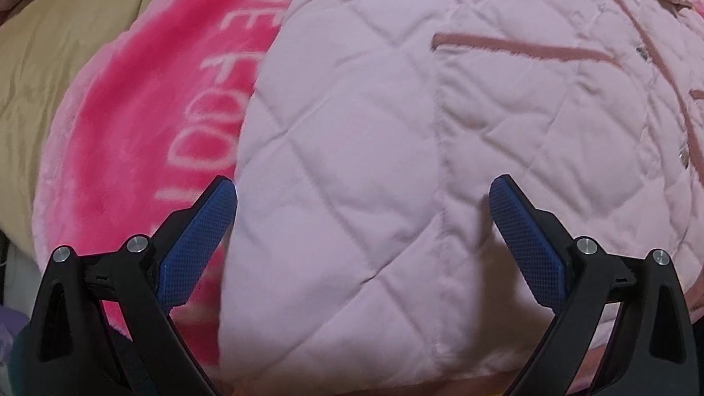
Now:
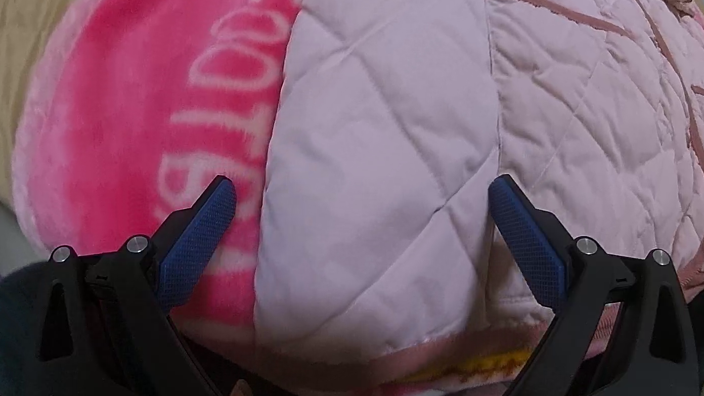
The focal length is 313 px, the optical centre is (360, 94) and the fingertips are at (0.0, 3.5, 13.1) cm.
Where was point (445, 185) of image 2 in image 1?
[372, 258]
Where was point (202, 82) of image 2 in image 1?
[177, 162]
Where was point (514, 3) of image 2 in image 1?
[466, 52]
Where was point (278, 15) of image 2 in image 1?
[240, 93]
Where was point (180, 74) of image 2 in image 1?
[161, 155]
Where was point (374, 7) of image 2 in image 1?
[312, 87]
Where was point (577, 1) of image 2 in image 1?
[547, 30]
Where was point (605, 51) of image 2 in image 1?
[573, 86]
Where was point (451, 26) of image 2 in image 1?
[390, 94]
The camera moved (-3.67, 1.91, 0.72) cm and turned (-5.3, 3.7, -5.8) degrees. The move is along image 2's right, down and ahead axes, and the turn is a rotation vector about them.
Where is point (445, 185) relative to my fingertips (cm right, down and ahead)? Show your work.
Same point in image 1: (372, 258)
Lens distortion: noticeable, but triangulation still works here
With the camera's turn undone = (372, 258) rotated by (5.3, -3.7, 5.8) degrees = (337, 222)
Disparity in x = 337 - 445 = -108 px
Pixels from centre = 337 - 360 = -23 px
Depth = (focal length * move right - pixels from centre * move ahead) / disparity = (313 * (-3.67) - (-23) * 0.72) / (-108) = (-1148.71 - (-16.56)) / (-108) = -1132.15 / (-108) = 10.5 cm
Right of the camera: about 3.0 cm
Down from the camera: about 3.2 cm
From the fingertips = (right, down, depth) - fingertips = (3.0, 3.2, 10.5) - (0.0, 3.5, 13.1) = (3.0, -0.3, -2.6) cm
Would the fingertips close on that exact spot? maybe
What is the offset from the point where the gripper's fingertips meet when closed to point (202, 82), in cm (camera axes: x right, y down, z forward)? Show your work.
Same point in image 1: (177, 162)
Lens distortion: too large to triangulate
Depth: about 13.7 cm
Right of the camera: about -7.6 cm
Down from the camera: about -0.6 cm
From the fingertips = (right, down, depth) - fingertips = (-7.6, -0.6, 13.7) - (0.0, 3.5, 13.1) = (-7.6, -4.1, 0.6) cm
Would the fingertips close on that exact spot? no
